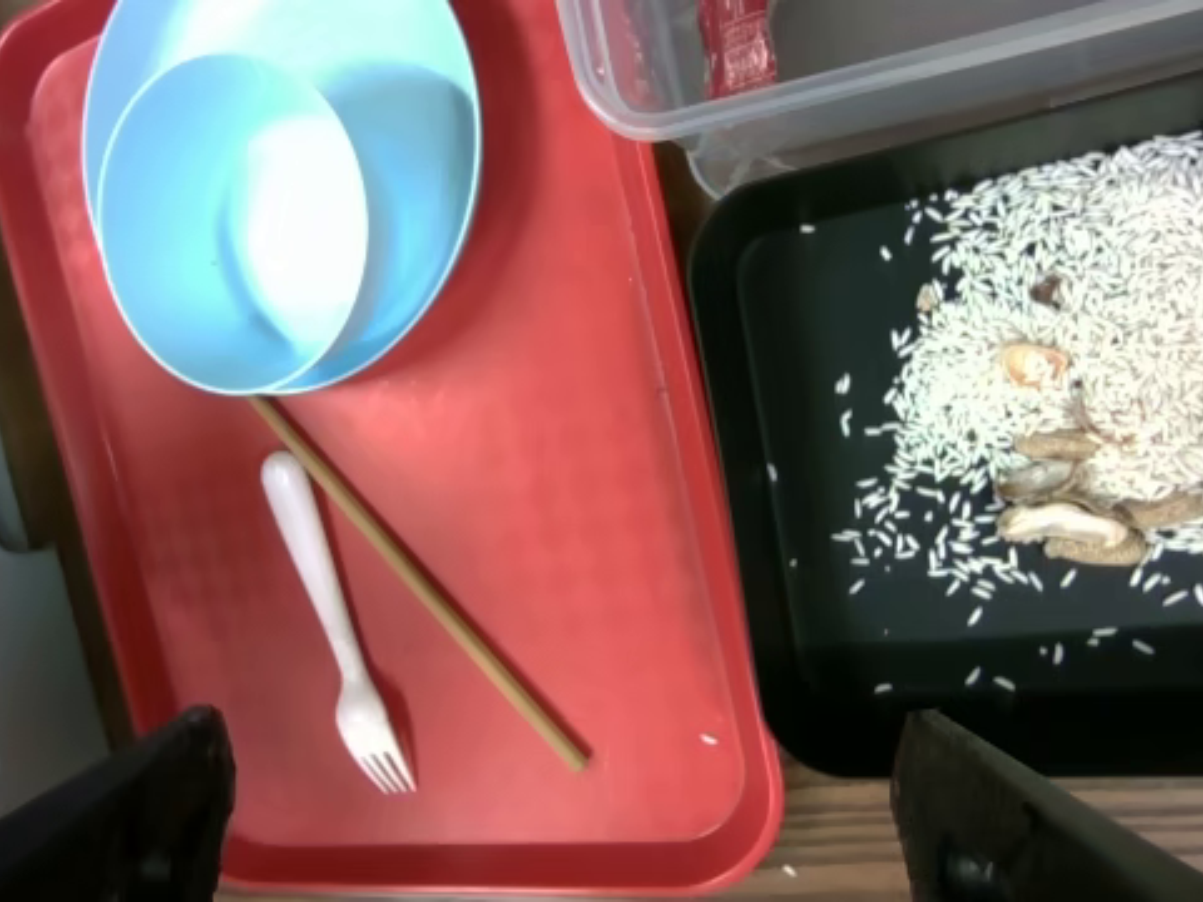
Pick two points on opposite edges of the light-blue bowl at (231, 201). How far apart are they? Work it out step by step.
Actual span ≈ 12.0 cm
Opposite edges: (231, 56), (231, 392)
Apparent span = 392 - 56 = 336 px
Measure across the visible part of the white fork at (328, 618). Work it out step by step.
Actual span ≈ 15.6 cm
Opposite edges: (271, 453), (387, 790)
Apparent span = √((387 - 271)² + (790 - 453)²) = 356 px
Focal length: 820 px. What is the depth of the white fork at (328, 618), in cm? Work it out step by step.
Distance from the camera = focal length · actual span / apparent span = 820 · 15.6 / 356 = 35.9 cm
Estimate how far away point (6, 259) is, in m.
0.395
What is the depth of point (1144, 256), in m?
0.239
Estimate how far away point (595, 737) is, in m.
0.325
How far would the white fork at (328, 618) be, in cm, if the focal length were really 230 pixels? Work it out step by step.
Distance from the camera = focal length · actual span / apparent span = 230 · 15.6 / 356 = 10.1 cm
